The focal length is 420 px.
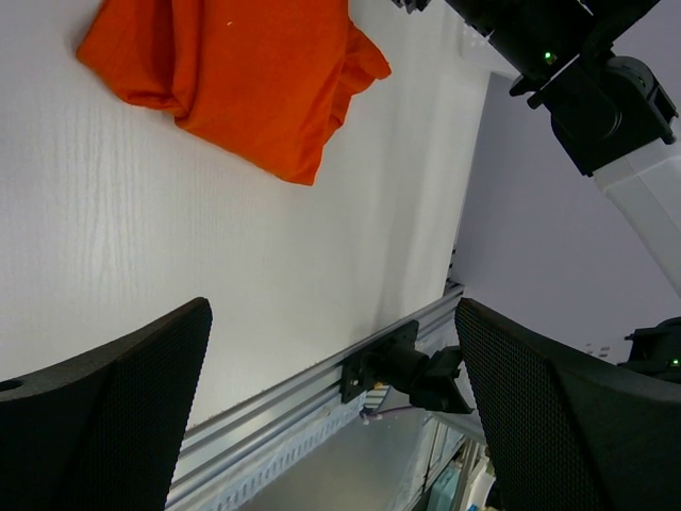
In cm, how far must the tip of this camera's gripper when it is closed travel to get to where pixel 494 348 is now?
5.7

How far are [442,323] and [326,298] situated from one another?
41.0cm

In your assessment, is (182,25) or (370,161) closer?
(182,25)

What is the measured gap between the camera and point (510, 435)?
105 mm

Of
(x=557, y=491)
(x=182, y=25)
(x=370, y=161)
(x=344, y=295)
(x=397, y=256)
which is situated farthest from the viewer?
(x=397, y=256)

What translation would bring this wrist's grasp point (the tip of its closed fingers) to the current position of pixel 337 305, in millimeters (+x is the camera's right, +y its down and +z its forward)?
(-1, 38, 355)

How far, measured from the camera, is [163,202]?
0.944 feet

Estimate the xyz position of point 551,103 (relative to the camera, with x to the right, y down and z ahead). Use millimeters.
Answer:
(148, -108, 291)

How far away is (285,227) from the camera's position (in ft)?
1.288

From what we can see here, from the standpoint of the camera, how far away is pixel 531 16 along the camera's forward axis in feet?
0.923

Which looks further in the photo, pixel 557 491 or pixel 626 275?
pixel 626 275

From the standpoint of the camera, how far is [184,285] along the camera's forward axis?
0.321m

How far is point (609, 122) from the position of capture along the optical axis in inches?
10.92

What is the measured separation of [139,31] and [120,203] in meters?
0.103

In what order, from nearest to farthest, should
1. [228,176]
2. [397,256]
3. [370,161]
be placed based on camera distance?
[228,176] → [370,161] → [397,256]

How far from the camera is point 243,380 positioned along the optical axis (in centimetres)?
40.4

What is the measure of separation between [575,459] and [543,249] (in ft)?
2.525

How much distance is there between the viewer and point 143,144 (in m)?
0.265

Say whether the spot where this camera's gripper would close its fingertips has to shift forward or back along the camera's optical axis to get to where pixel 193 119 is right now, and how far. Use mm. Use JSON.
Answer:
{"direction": "forward", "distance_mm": 115}

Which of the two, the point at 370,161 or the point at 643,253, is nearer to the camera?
the point at 370,161

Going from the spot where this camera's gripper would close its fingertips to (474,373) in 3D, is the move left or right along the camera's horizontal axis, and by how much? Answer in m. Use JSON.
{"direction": "right", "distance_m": 0.046}

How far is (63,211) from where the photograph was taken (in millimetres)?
240

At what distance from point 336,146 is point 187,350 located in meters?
0.328

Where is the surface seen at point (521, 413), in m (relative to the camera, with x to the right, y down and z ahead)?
(0.043, 0.037, 0.099)

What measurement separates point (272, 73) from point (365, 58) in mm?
109

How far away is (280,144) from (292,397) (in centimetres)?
29.3

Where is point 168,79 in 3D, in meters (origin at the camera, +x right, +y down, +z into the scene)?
(-0.107, -0.110, 0.256)
